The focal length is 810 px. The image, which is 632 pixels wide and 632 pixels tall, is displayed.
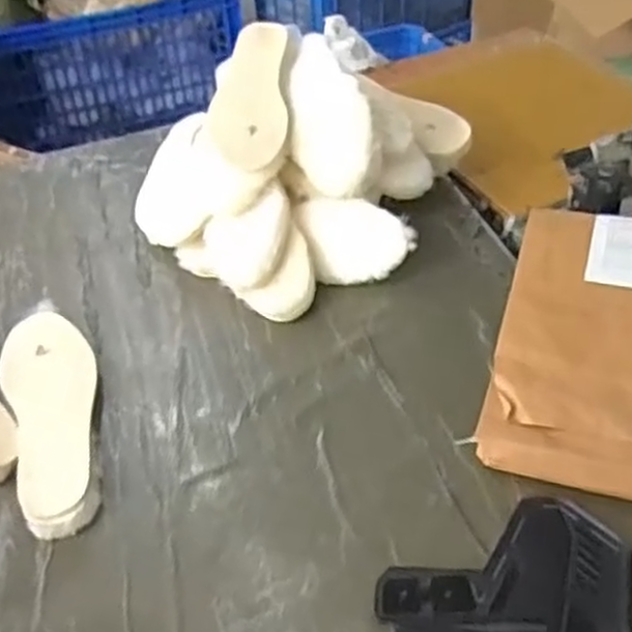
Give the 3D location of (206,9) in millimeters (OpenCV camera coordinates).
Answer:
(-296, -830, 2173)

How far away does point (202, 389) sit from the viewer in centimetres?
79.5

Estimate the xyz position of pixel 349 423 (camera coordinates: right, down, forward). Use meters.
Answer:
(0.031, 0.097, 0.745)

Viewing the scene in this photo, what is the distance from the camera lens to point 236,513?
0.694m

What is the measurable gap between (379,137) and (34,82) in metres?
1.527

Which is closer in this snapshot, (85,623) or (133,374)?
(85,623)

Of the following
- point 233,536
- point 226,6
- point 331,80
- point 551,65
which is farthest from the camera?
point 226,6

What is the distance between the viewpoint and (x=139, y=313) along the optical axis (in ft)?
2.888

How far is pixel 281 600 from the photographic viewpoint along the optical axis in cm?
63.2

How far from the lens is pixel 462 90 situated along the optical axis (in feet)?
3.876

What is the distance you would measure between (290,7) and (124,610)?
1.866m

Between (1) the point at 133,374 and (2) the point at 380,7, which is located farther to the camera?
(2) the point at 380,7

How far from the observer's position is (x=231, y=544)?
2.206ft

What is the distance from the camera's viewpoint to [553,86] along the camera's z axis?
3.783 feet

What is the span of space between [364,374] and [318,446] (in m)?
0.094

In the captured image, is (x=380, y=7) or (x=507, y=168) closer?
(x=507, y=168)

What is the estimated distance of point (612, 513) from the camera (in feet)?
2.113

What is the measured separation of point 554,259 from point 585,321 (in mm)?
73

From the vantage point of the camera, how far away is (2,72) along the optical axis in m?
2.041

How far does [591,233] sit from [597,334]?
115 millimetres

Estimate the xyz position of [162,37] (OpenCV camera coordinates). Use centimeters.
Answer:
(-41.9, -75.7, 218.3)

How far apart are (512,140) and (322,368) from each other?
468mm

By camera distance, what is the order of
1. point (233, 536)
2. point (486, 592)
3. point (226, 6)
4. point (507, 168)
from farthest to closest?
point (226, 6) → point (507, 168) → point (233, 536) → point (486, 592)
